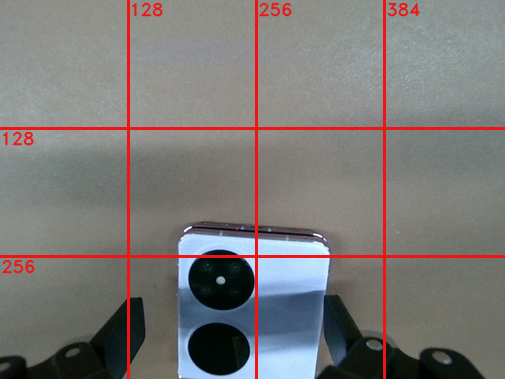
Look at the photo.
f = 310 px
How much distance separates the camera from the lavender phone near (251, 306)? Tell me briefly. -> It's 15 centimetres away.
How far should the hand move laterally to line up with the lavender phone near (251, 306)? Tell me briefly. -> Approximately 1 centimetre to the right.
